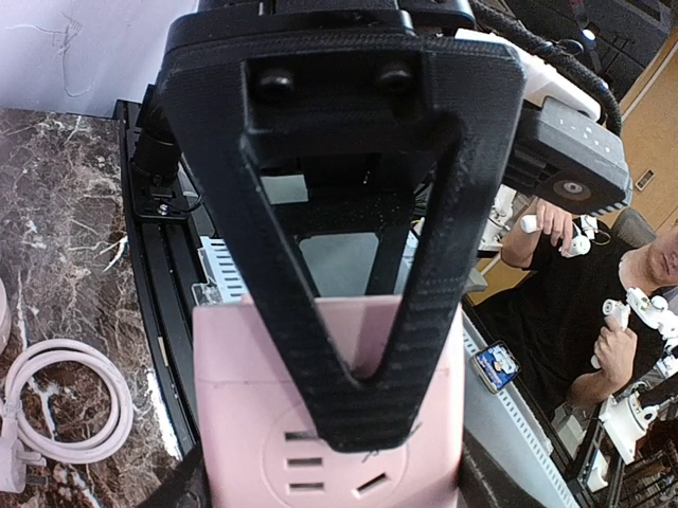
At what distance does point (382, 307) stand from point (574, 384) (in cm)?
94.7

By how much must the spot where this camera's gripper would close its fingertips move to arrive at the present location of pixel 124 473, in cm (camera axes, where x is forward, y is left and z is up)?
(10.7, 15.1, -10.3)

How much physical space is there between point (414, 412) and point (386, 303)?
2.2 cm

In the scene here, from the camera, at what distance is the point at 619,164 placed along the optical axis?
0.09m

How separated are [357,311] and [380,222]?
8.0 centimetres

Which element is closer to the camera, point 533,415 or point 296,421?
point 296,421

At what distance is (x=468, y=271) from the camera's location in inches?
2.39

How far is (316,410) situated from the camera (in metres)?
0.06

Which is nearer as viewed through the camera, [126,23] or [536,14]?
[126,23]

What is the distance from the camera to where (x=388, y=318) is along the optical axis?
72 millimetres

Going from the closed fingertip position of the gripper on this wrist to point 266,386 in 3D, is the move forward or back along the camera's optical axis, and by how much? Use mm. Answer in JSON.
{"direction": "back", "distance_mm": 24}

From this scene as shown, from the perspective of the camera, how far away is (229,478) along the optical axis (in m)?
0.07

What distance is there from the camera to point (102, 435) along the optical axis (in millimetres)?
205

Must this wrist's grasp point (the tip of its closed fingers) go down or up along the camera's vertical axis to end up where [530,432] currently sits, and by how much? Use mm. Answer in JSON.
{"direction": "down", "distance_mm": 236}

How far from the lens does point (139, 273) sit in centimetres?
33.3

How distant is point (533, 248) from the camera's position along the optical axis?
2.765ft

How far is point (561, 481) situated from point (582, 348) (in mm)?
396

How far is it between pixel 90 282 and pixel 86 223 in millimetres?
81

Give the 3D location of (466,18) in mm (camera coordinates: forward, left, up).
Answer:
(64, -30, 52)

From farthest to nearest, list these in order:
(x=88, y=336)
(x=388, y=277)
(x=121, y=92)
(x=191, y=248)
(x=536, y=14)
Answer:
(x=536, y=14) > (x=121, y=92) > (x=191, y=248) > (x=88, y=336) > (x=388, y=277)

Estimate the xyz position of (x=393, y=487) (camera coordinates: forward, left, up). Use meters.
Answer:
(0.068, -0.014, -0.051)

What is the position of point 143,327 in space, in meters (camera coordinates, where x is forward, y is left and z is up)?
(0.295, 0.169, -0.065)

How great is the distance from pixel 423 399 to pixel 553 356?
0.93 m

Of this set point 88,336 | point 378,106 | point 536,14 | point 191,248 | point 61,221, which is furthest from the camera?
point 536,14

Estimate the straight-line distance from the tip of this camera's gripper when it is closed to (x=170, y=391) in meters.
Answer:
0.23

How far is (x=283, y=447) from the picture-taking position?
2.66 inches

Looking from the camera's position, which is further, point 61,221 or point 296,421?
point 61,221
